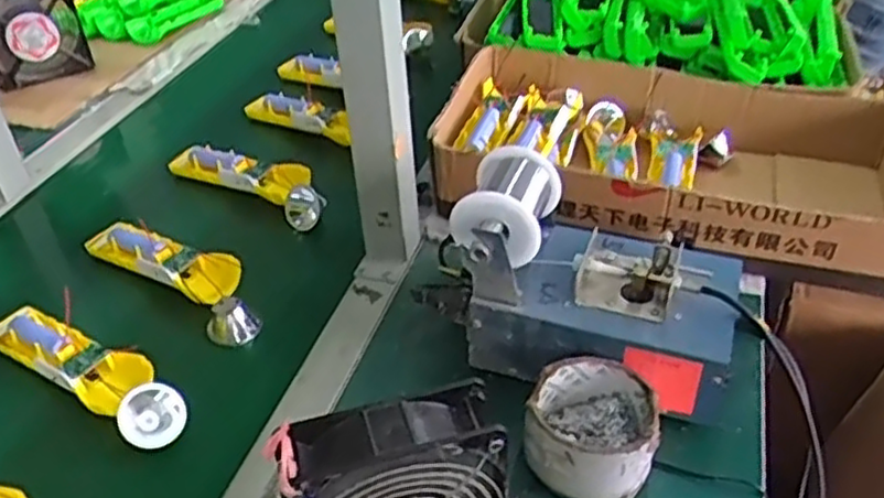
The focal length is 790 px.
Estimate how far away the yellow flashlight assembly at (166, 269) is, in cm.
70.7
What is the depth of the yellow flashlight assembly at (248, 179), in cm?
82.1
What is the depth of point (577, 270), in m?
0.529
